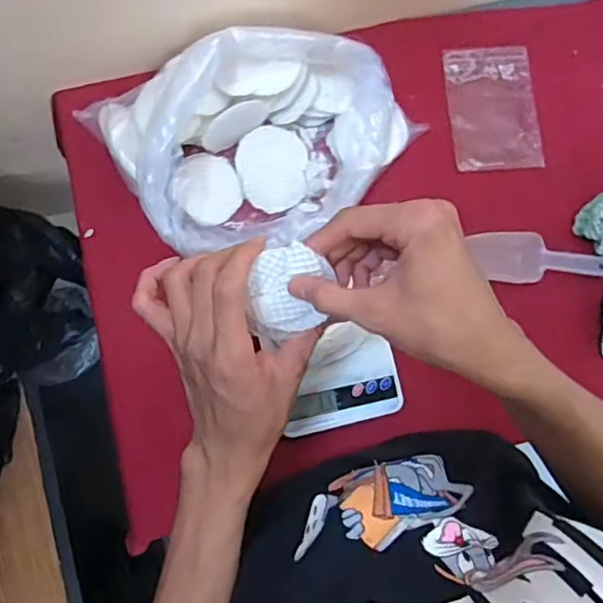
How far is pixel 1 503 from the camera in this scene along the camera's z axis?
78.4 centimetres

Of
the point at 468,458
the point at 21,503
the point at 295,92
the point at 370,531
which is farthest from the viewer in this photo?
the point at 21,503

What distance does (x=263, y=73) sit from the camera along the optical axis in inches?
24.35

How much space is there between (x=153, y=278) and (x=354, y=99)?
1.124 feet

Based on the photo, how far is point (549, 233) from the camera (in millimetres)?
656

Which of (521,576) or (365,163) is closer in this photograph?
(521,576)

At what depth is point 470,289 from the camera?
1.067 ft

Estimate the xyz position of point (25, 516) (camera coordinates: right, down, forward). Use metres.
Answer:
(-0.366, 0.284, 0.784)

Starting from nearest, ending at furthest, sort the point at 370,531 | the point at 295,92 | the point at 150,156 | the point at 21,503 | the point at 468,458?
the point at 370,531
the point at 468,458
the point at 150,156
the point at 295,92
the point at 21,503

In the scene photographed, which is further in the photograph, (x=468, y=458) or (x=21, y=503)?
(x=21, y=503)

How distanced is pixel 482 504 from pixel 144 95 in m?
0.50

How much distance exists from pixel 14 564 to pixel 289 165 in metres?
0.62

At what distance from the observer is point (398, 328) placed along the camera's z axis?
1.084 feet

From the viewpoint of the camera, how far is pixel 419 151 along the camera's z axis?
67.5cm

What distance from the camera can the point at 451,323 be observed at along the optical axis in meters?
0.32

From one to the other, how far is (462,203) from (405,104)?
5.45 inches

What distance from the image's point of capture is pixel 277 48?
0.60m

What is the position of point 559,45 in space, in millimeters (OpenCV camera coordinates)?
(310, -308, 712)

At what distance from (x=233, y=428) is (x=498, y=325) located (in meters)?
0.18

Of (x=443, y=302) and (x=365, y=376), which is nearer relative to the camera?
(x=443, y=302)

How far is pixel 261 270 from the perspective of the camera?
0.38 meters

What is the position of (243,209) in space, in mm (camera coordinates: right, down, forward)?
(-63, -100, 641)

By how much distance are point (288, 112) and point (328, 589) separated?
0.48 meters
